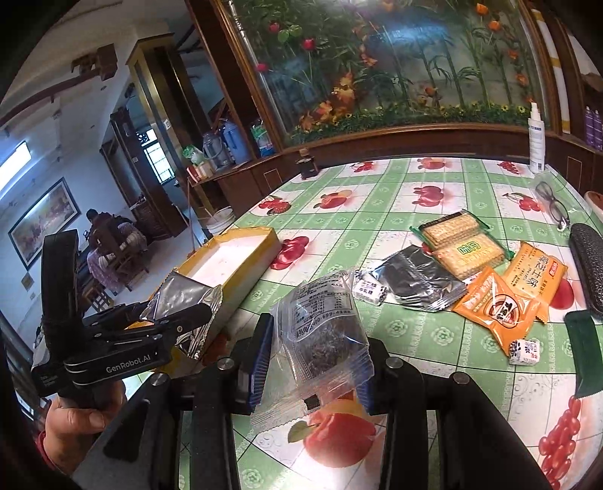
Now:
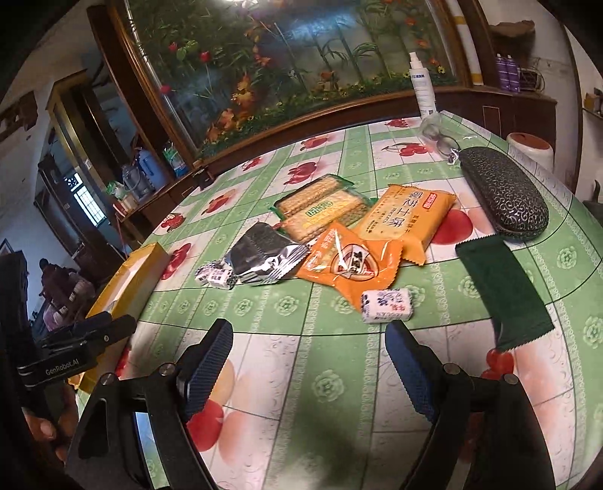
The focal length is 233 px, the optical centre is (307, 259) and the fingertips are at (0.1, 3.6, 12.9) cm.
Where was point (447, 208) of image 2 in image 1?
[561, 277]
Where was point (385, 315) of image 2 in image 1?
[527, 361]
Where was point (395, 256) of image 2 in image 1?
[532, 313]
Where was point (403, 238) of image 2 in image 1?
[538, 299]
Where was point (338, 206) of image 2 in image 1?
[485, 251]
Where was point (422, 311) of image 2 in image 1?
[540, 360]
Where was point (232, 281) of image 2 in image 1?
[382, 298]
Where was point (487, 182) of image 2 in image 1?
[592, 266]
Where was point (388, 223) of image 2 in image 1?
[527, 281]
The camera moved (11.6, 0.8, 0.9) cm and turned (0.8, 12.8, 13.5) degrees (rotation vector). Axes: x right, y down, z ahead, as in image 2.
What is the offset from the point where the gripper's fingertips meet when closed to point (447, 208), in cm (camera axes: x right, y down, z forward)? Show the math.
Same point in image 1: (561, 277)
Lens distortion: too large to triangulate
Depth ≈ 19.1 cm
Right of the camera ≈ 13.4 cm
Down from the camera ≈ -5.0 cm
Offset = (right, down, depth) − fingertips = (13.4, -5.0, 19.1) − (0.1, 3.6, 12.9) = (13.3, -8.6, 6.2) cm
Is that point where the fingertips would close? no
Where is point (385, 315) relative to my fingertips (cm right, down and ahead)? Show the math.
Same point in image 1: (527, 361)
Lens distortion: too large to triangulate
Depth ≈ 13.8 cm
Right of the camera ≈ 4.9 cm
Down from the camera ≈ 3.5 cm
Offset = (right, down, depth) − fingertips = (4.9, 3.5, 13.8) − (0.1, 3.6, 12.9) = (4.8, -0.1, 0.9) cm
Is that point where the fingertips would close? maybe
